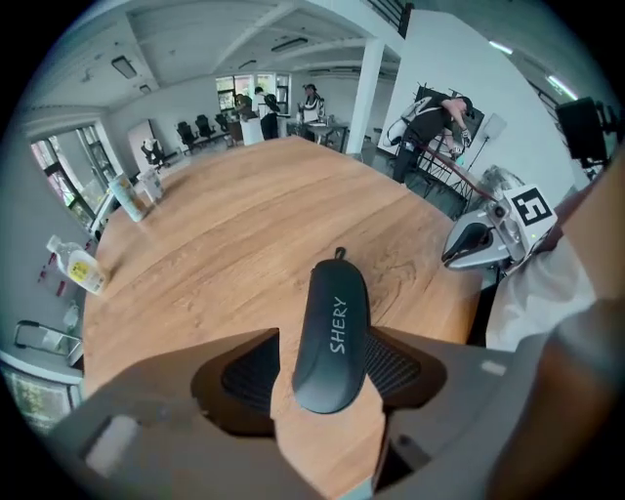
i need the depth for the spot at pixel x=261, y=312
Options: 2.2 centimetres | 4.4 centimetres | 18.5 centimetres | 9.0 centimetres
18.5 centimetres
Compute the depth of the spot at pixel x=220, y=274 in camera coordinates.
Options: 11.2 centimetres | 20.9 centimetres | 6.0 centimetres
20.9 centimetres
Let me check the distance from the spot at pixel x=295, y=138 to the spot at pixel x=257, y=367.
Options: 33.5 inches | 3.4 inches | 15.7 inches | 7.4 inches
33.5 inches
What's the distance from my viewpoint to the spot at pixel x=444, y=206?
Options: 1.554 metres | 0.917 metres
1.554 metres
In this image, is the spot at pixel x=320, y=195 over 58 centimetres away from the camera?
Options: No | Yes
No
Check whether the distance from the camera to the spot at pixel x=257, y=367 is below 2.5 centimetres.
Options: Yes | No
No
